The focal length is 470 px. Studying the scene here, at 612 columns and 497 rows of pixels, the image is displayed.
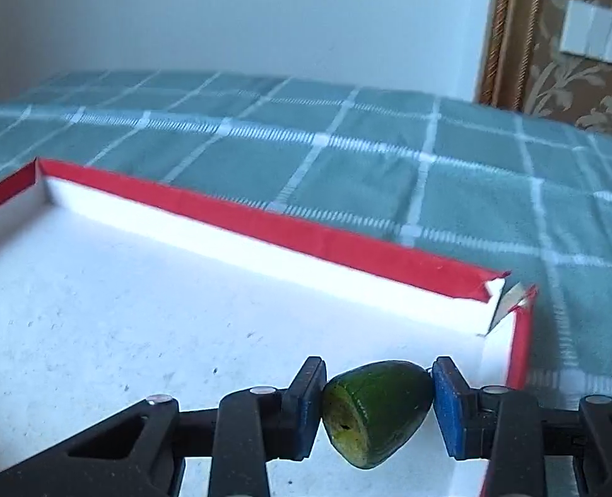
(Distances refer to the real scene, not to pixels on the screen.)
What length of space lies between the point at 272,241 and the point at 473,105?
1.167 feet

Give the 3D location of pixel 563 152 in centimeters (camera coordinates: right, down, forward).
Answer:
(24.6, -9.5, 40.2)

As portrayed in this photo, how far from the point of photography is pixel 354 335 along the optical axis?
8.45 inches

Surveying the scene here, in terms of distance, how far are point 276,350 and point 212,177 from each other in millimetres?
178

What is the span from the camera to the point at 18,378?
0.19m

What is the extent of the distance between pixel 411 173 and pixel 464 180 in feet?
0.14

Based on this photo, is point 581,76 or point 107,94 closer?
point 107,94

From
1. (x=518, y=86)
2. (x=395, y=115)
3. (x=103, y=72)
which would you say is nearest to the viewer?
(x=395, y=115)

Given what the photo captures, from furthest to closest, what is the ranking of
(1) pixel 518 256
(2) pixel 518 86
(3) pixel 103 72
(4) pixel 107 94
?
(2) pixel 518 86 > (3) pixel 103 72 > (4) pixel 107 94 > (1) pixel 518 256

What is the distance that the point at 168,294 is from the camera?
0.24 m

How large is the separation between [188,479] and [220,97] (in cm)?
42.0

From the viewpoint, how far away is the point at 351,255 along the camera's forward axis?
0.23 m

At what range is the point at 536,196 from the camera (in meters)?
0.33

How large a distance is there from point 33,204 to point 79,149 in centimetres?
11.1

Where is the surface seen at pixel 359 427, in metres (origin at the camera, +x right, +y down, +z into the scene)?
(0.013, 0.046, 0.115)

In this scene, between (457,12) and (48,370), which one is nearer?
(48,370)

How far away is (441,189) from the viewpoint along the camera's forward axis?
336mm

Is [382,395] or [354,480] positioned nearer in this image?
[382,395]

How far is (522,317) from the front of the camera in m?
0.18

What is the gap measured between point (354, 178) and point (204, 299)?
161 mm

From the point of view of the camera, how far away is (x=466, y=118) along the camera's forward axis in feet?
1.50

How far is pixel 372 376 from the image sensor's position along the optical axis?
0.12 metres

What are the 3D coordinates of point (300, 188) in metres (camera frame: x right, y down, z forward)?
(-0.004, -0.042, 0.334)
